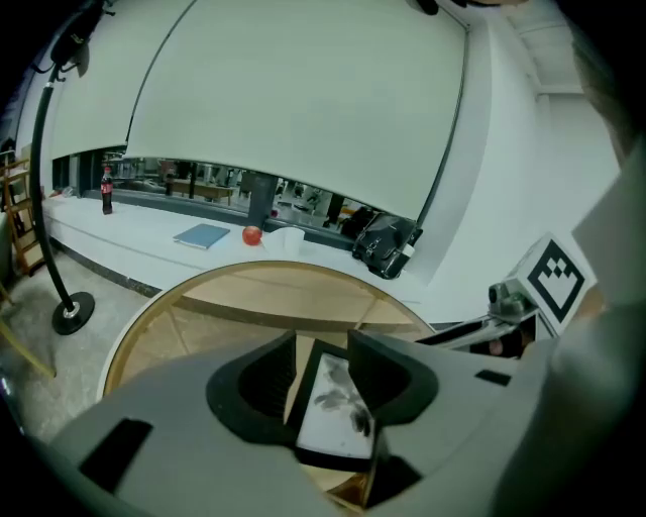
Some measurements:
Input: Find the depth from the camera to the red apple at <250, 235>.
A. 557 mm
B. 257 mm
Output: A.
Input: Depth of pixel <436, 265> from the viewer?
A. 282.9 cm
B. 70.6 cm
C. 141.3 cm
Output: B.
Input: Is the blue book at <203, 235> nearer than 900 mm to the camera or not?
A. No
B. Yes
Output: B.
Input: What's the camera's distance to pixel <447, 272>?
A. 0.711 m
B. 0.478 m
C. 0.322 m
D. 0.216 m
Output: A.
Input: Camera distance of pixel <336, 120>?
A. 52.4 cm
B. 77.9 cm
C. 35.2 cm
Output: A.
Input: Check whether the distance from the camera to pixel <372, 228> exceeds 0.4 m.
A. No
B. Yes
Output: B.
